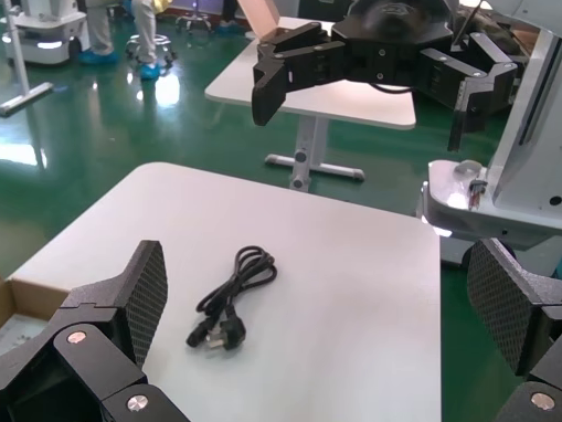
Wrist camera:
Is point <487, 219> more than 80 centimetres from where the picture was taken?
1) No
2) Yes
2
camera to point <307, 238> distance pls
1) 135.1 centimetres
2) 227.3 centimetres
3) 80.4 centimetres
3
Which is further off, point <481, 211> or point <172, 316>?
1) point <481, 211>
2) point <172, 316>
1
